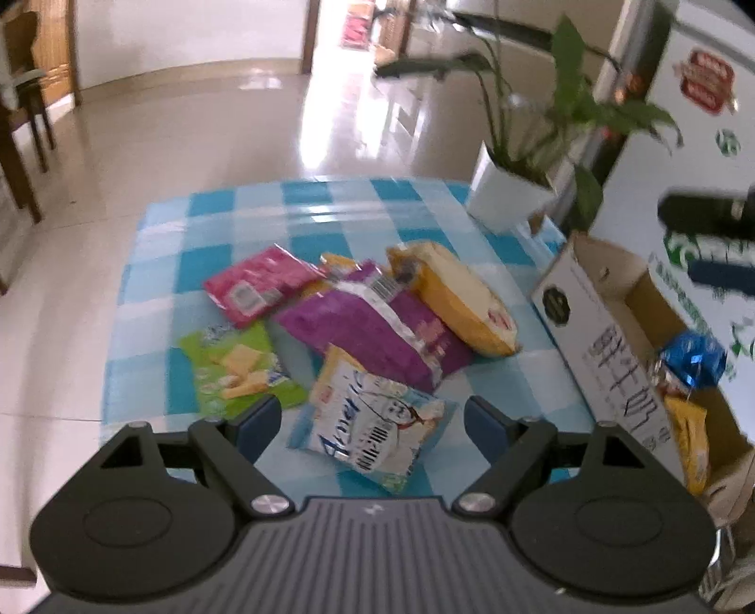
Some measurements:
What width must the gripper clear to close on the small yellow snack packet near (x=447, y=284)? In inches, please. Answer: 1.6 inches
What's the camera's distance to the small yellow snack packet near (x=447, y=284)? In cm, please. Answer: 24.2 centimetres
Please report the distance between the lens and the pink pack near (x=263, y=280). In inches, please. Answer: 10.4 inches
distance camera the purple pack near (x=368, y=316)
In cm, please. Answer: 23.0 centimetres
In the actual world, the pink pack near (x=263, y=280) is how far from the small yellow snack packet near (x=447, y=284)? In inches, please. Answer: 5.5 inches
